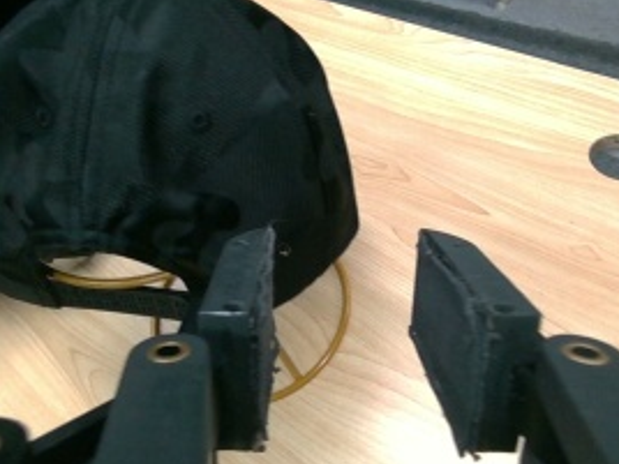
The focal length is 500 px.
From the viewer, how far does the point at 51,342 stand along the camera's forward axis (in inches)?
15.91

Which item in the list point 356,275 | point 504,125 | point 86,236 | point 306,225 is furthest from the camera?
point 504,125

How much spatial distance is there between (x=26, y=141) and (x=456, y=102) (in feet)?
1.268

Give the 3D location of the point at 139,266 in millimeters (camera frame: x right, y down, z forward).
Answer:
(-149, 31, 437)

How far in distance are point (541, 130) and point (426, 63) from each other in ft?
0.458

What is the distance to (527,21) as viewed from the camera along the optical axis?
1.412 m

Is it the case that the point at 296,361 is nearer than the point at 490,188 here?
Yes

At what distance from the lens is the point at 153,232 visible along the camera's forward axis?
177 mm

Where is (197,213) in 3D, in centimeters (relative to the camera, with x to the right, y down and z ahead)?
(-4.1, -0.7, 18.3)

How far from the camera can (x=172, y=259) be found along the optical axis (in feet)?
0.608

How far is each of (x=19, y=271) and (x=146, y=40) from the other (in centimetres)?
10.9

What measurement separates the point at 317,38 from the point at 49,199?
457 mm

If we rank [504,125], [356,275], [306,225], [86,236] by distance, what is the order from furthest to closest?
[504,125] > [356,275] > [306,225] > [86,236]

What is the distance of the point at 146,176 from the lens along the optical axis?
17.1 centimetres

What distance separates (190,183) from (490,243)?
27.3 cm

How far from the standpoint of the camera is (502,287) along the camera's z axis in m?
0.081

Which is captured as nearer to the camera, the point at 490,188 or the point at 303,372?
the point at 303,372

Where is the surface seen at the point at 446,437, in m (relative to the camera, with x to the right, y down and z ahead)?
(0.086, 0.129, 0.313)

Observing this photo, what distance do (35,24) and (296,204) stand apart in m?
0.119

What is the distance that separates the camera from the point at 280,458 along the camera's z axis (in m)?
0.323

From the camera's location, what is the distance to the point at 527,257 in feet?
1.220

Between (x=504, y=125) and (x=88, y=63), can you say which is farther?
(x=504, y=125)

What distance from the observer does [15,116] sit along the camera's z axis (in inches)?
7.37
